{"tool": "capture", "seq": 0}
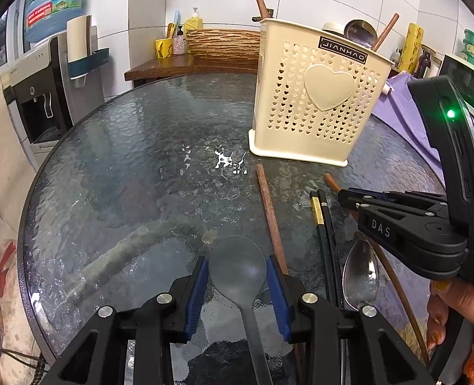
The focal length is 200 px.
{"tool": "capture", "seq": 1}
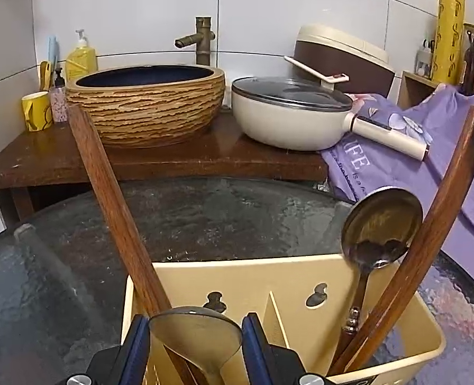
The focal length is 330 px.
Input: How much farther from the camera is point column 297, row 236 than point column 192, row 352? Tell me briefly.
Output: Something like 33.8 cm.
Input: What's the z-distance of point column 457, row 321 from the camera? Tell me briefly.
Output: 32.0 cm.
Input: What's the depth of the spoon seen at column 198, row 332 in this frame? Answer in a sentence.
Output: I'd say 11.3 cm.
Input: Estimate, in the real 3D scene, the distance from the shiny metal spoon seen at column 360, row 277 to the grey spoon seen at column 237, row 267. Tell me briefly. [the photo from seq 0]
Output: Close to 10.7 cm.
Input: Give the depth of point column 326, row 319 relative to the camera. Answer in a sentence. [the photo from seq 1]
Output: The camera is 18.6 cm from point column 326, row 319.
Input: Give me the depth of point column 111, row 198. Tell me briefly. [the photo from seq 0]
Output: Maybe 17.7 cm.
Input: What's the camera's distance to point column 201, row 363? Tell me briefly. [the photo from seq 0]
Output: Roughly 9.2 cm from the viewpoint.
